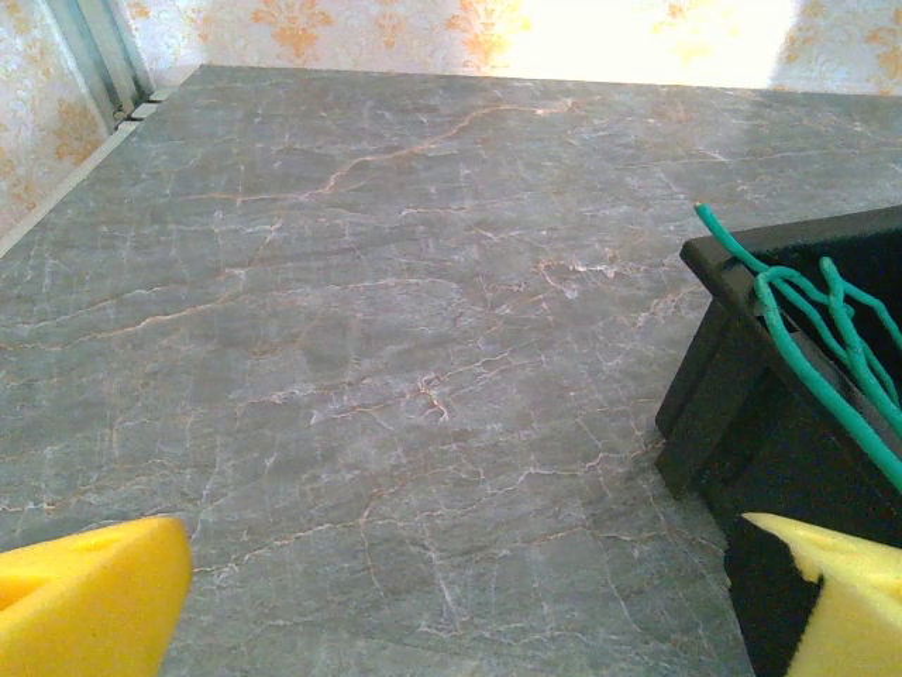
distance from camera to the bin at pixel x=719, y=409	0.151 metres
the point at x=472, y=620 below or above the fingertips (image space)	below
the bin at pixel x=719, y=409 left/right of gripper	right
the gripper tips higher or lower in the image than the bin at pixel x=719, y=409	lower
